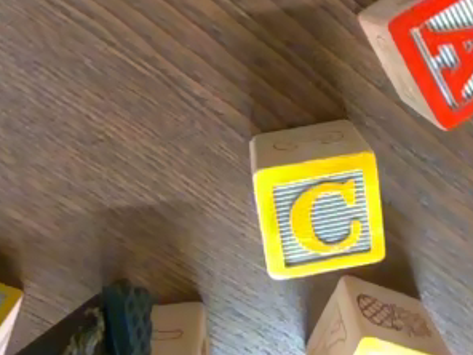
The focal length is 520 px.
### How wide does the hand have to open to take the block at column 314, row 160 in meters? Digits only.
0.03

